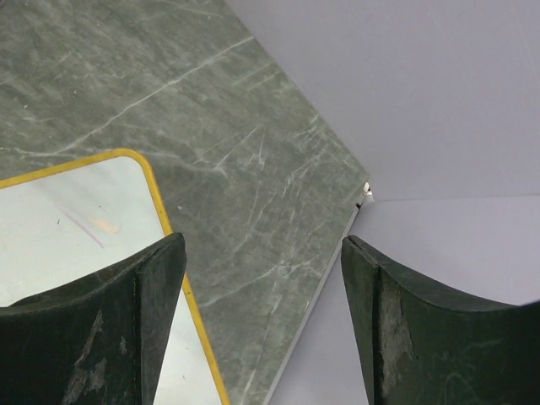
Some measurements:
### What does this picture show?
Two black gripper fingers are held above a grey marble-patterned surface with a white, yellow-edged board on it, next to a pale wall.

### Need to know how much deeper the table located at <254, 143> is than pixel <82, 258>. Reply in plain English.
From the viewpoint, the table located at <254, 143> is farther than pixel <82, 258> by approximately 22.3 cm.

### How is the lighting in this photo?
The lighting is soft and fairly even, with no harsh shadows.

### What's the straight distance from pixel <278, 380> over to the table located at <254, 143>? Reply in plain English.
The direct distance between pixel <278, 380> and the table located at <254, 143> works out to 36.7 cm.

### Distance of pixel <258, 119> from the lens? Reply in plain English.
From the lens, pixel <258, 119> is about 49.1 cm away.

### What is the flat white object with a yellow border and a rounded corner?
A board or tray

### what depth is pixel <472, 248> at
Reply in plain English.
In this image, the depth of pixel <472, 248> is roughly 46.1 cm.

